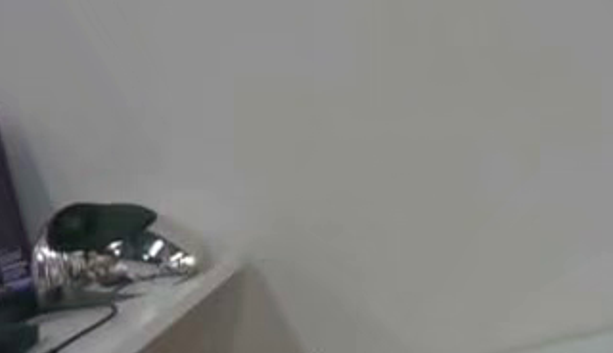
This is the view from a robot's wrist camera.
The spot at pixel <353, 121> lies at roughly 28.8 in from the camera.
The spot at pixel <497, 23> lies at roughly 26.3 in from the camera.
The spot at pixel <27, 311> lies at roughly 31.8 in from the camera.
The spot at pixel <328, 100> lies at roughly 29.0 in from the camera.
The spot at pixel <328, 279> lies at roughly 30.3 in from the camera.
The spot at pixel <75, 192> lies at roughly 33.8 in from the camera.
